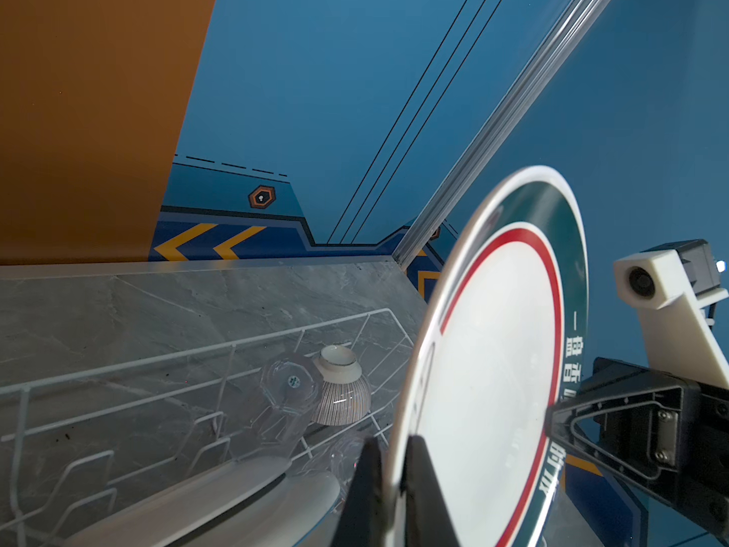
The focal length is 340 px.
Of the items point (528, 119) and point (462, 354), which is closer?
point (462, 354)

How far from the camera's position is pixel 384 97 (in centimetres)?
54.3

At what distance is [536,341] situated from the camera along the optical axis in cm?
18.0

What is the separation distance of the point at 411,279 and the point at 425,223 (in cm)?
15.8

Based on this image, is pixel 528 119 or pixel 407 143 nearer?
pixel 407 143

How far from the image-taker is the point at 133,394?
1.266ft

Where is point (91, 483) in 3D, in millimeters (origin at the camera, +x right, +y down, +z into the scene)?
(-238, 172, 324)

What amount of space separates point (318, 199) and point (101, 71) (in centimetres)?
33.9

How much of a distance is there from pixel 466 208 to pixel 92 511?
77.4 cm

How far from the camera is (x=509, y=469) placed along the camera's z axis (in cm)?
17.6

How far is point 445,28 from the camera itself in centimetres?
50.6

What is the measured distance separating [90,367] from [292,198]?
0.342 m

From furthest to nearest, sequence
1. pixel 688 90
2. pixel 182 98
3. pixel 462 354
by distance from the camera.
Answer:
pixel 688 90 → pixel 182 98 → pixel 462 354

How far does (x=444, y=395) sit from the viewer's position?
12.9 cm

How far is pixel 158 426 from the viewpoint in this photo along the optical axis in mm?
377

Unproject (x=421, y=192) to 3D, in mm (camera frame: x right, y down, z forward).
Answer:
(141, -183, 798)

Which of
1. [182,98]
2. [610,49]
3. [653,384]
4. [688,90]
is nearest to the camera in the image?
[653,384]

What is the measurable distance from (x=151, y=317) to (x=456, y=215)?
2.149 ft

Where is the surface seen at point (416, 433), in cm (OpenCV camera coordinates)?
(1.6, 4.3, 9.8)

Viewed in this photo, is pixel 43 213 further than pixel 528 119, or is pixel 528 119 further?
pixel 528 119

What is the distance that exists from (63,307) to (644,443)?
1.804 ft

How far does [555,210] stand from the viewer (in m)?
0.152

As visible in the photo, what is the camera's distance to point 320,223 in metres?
0.686
